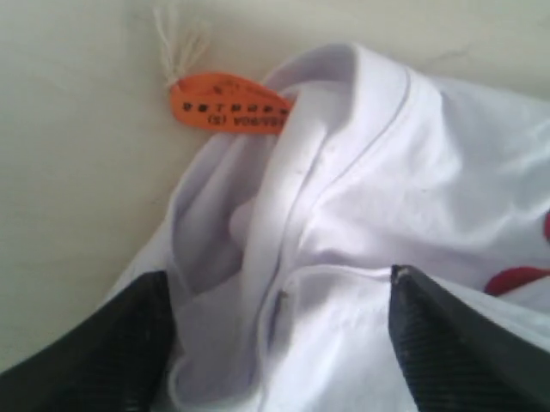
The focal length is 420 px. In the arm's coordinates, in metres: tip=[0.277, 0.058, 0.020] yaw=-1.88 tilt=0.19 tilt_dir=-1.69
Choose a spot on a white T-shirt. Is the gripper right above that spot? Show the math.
White T-shirt: at (394, 165)
Spot straight below the gripper: (278, 298)
Offset right in the picture ≈ 0.042 m
Offset up in the picture ≈ 0.031 m
Picture right, in the arm's axes = (cos(yaw), sin(yaw)) = (cos(-1.88), sin(-1.88)) = (-0.304, -0.953)
Picture up, in the arm's axes = (-sin(yaw), cos(yaw)) = (0.953, -0.304)
Move = offset right × picture right + offset up × picture up = 0.042 × (-0.304, -0.953) + 0.031 × (0.953, -0.304) = (0.017, -0.049) m
New position = tip + move = (0.277, 0.058) + (0.017, -0.049) = (0.294, 0.009) m
Length of the move = √(0.017² + (-0.049)²) = 0.052 m
Lined up (within 0.02 m)? 0.052 ≥ 0.02, so no
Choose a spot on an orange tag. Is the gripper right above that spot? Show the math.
Orange tag: at (220, 102)
Spot straight below the gripper: (278, 298)
Offset right in the picture ≈ -0.012 m
Offset up in the picture ≈ 0.052 m
Picture right, in the arm's axes = (cos(yaw), sin(yaw)) = (cos(-1.88), sin(-1.88)) = (-0.304, -0.953)
Picture up, in the arm's axes = (-sin(yaw), cos(yaw)) = (0.953, -0.304)
Move = offset right × picture right + offset up × picture up = -0.012 × (-0.304, -0.953) + 0.052 × (0.953, -0.304) = (0.053, -0.004) m
New position = tip + move = (0.277, 0.058) + (0.053, -0.004) = (0.330, 0.054) m
Length of the move = √(0.053² + (-0.004)²) = 0.053 m
Lined up (within 0.02 m)? 0.053 ≥ 0.02, so no
